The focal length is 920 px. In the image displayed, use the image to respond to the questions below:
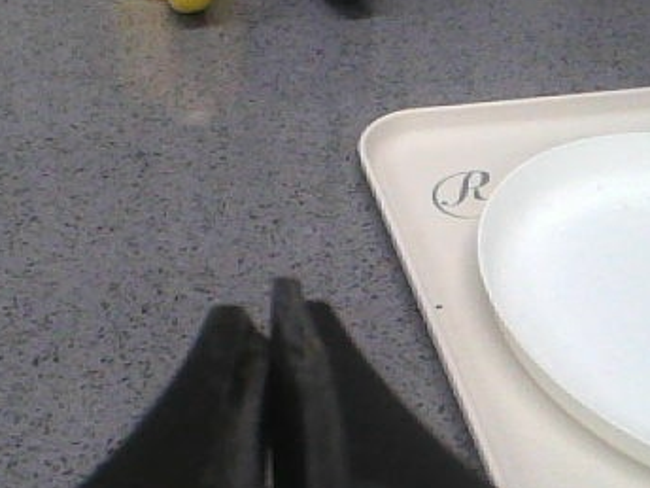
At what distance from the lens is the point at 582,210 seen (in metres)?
0.407

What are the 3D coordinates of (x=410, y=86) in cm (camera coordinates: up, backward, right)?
(8.3, -48.6, 4.5)

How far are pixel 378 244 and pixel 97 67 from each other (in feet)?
0.658

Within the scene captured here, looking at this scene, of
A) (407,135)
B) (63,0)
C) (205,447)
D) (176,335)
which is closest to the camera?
(205,447)

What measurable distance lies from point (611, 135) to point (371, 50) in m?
0.151

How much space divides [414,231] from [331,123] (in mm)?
89

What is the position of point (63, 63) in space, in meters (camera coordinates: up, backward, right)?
(0.098, -0.491, -0.143)

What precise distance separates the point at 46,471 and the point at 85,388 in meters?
0.034

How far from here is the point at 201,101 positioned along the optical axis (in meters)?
0.468

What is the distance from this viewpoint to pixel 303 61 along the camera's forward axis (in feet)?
1.649

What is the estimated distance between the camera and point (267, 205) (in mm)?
407

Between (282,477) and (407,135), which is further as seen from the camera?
(407,135)

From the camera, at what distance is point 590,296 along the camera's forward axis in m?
0.369

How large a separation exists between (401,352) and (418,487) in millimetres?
272

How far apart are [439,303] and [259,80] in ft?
0.595

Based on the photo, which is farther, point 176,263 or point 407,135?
point 407,135

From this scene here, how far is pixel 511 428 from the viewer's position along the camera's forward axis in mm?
322

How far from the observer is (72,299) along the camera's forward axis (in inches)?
14.10

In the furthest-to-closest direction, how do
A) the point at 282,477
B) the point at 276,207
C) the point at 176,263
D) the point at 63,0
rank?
the point at 63,0 → the point at 276,207 → the point at 176,263 → the point at 282,477

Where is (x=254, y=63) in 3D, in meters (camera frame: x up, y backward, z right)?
(0.099, -0.499, -0.039)

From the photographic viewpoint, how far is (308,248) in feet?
1.269

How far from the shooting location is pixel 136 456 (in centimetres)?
8.1

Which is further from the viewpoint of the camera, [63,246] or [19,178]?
[19,178]
